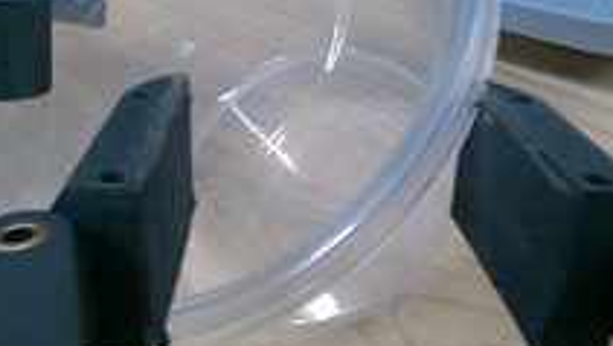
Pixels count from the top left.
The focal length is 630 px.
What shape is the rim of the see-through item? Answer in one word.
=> Round
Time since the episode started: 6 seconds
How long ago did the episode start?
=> 6 seconds ago
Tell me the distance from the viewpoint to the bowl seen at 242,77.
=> About 19.0 cm from the camera.
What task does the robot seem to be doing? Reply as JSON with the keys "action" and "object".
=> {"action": "grasping", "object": "clear plastic container"}
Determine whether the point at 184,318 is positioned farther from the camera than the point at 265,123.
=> no
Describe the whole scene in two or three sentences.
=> Two dark gripper fingers sit on either side of the rim of a clear, round plastic container. The container is above a light wood-grain surface, and part of a bluish-grey object shows in the top right corner.
